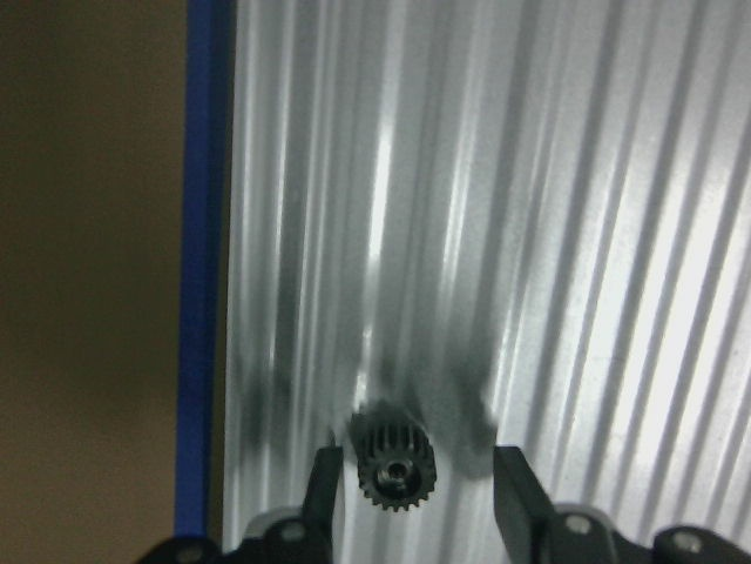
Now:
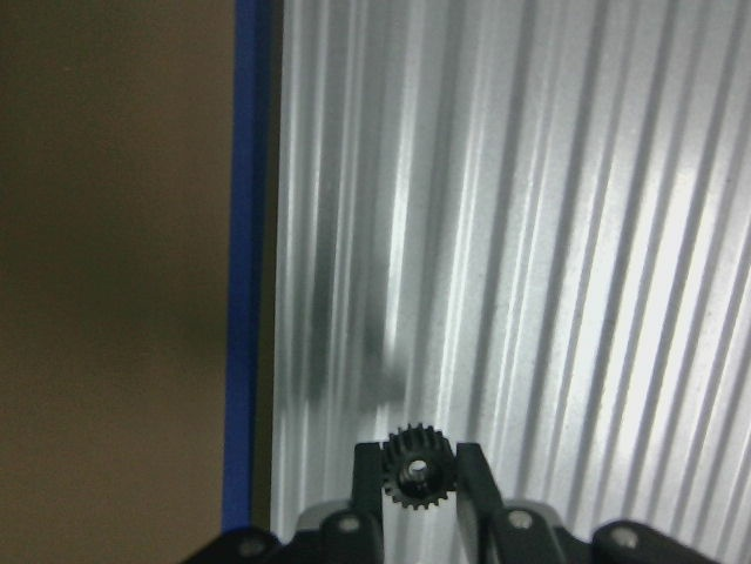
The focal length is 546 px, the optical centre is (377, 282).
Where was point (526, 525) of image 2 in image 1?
on the gripper
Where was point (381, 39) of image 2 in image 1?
[357, 26]
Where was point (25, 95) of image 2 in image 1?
out of view
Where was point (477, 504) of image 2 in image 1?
on the gripper
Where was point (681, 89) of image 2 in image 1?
[710, 91]
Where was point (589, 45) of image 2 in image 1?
[603, 36]
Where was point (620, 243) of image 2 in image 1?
[633, 268]
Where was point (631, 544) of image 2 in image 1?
on the gripper
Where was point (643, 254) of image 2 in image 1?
[660, 281]
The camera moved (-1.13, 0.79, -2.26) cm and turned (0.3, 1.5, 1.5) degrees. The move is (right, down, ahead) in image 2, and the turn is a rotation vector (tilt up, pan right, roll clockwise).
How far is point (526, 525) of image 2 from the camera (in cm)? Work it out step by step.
In image 1: it moves with the camera, so can't triangulate
Depth ≈ 11.1 cm
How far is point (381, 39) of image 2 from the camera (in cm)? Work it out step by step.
In image 1: (357, 26)
Lens distortion: small
Without the rotation = (357, 26) rotated by (-0.3, -1.5, -1.5) degrees = (336, 30)
Shift in x = 336 - 381 = -45 px
Pixels from centre = 336 - 377 = -41 px
Depth = (focal length × move right - pixels from centre × move ahead) / shift = (546 × (-1.13) - (-41) × (-2.26)) / (-45) = (-616.98 - 92.66) / (-45) = -709.64 / (-45) = 15.8 cm
